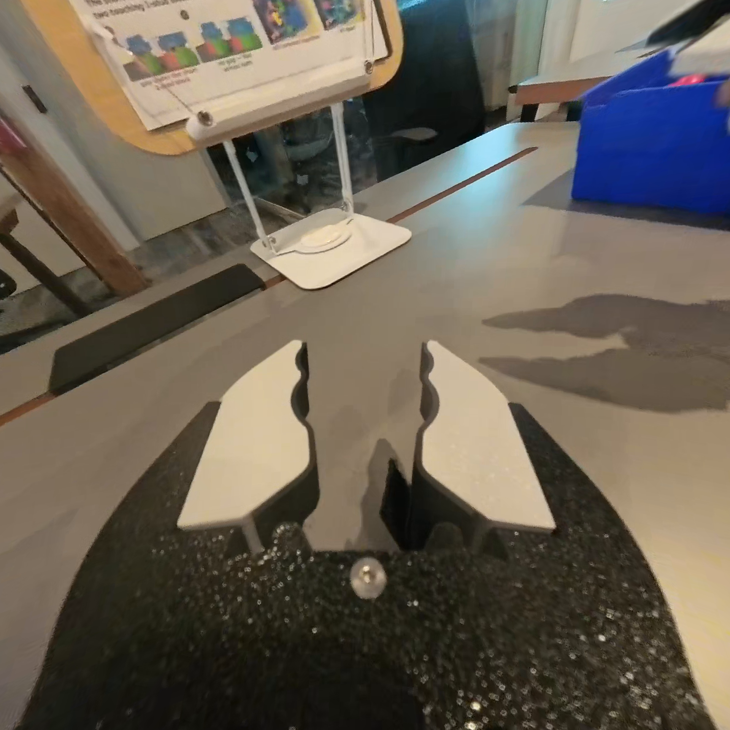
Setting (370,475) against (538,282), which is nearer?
(370,475)

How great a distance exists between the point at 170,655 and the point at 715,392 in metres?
0.272

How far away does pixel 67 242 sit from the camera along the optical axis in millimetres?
2053

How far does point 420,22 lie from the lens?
95.5cm

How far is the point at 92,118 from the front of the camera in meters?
2.490

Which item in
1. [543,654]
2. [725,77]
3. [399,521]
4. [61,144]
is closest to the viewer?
[543,654]

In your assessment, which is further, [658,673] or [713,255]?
[713,255]

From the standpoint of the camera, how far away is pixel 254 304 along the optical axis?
1.190ft

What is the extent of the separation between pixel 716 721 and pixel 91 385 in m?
0.463

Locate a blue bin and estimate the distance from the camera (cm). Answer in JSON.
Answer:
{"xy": [651, 150], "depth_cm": 30.2}

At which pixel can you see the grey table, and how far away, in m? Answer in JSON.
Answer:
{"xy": [474, 276], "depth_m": 0.312}

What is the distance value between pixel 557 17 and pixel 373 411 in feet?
14.923

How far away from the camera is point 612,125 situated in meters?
0.310

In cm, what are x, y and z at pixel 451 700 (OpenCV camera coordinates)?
(1.1, 4.2, 3.8)

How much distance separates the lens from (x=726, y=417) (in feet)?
0.556

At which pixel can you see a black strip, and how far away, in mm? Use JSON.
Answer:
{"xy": [158, 316], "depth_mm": 391}

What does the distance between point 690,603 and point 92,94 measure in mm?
500

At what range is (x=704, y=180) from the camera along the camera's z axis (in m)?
0.291

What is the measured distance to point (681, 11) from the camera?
0.129 metres

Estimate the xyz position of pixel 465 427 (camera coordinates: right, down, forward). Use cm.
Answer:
(2.7, 1.7, 8.3)
